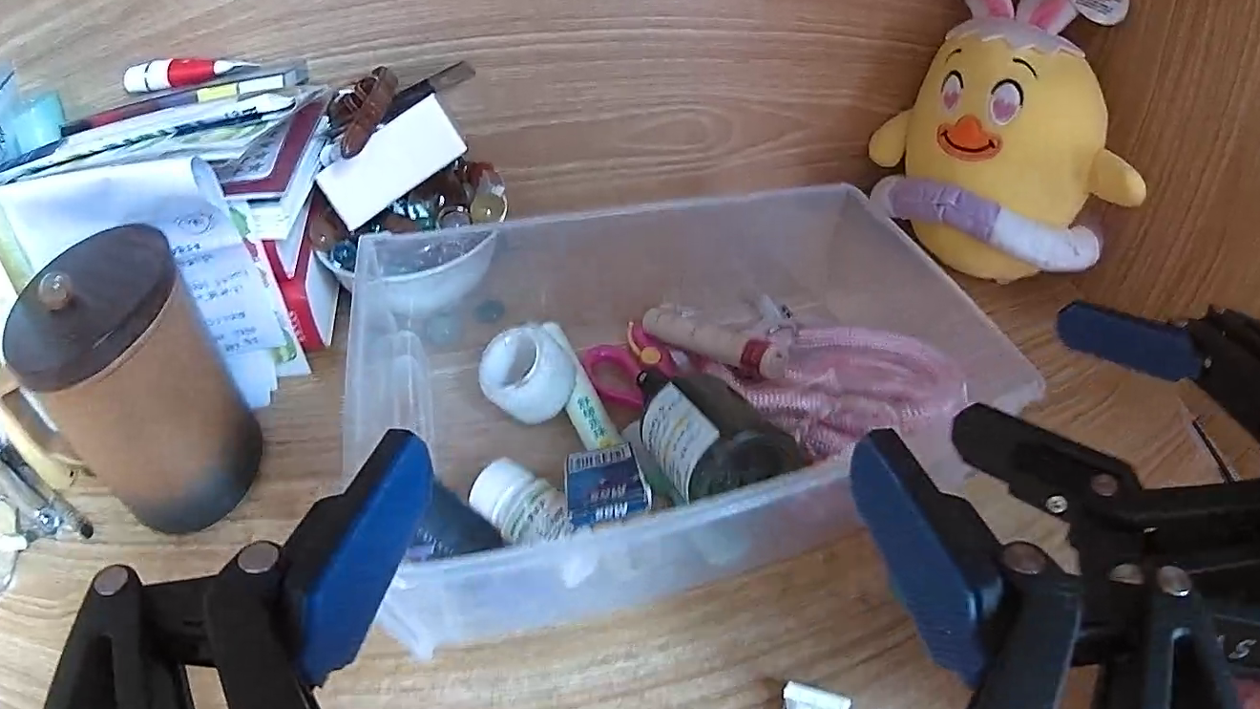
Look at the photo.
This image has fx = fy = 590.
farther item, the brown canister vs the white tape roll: white tape roll
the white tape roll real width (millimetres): 44
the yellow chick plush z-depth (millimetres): 304
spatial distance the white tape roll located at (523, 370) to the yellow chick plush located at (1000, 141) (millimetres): 304
